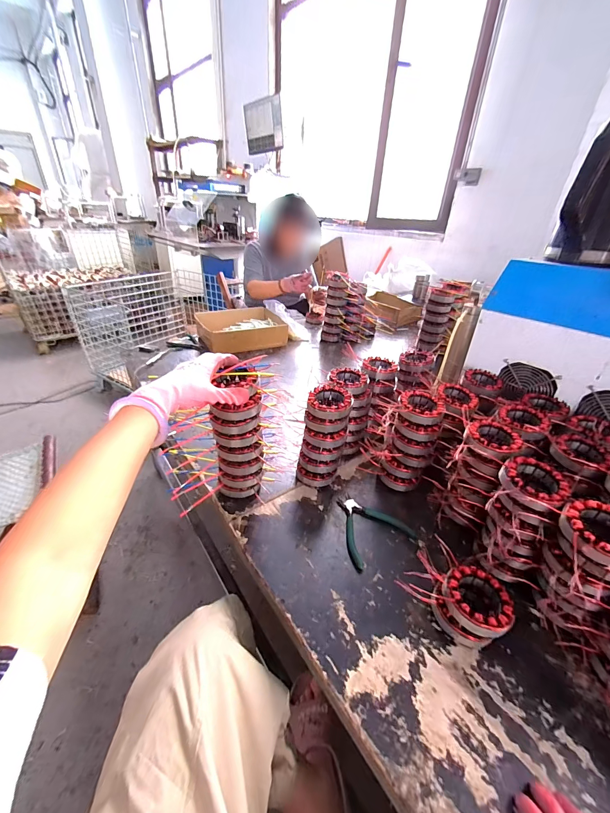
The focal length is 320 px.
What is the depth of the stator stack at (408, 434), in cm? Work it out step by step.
Edge pixels: (424, 390), (399, 491)
Real size ≈ 21.7 cm
Apparent size = √((424 − 399)² + (491 − 390)²) = 104 px
Distance from the camera = focal length × real size ÷ apparent size = 320 × 21.7 ÷ 104 = 66.8 cm
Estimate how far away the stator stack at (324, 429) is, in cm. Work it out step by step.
Edge pixels: (333, 383), (313, 487)
Real size ≈ 22.0 cm
Apparent size = √((333 − 313)² + (487 − 383)²) = 106 px
Distance from the camera = focal length × real size ÷ apparent size = 320 × 22.0 ÷ 106 = 66.4 cm
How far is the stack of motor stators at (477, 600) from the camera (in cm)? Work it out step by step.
Edge pixels: (430, 605), (514, 605)
Real size ≈ 12.1 cm
Apparent size = 514 − 430 = 84 px
Distance from the camera = focal length × real size ÷ apparent size = 320 × 12.1 ÷ 84 = 46.1 cm
